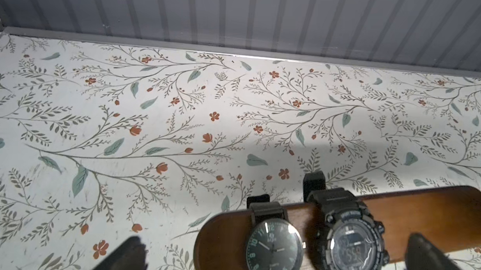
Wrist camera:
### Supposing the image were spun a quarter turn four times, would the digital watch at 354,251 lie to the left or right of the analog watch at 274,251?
right

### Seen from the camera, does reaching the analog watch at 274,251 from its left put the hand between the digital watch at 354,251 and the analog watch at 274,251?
no

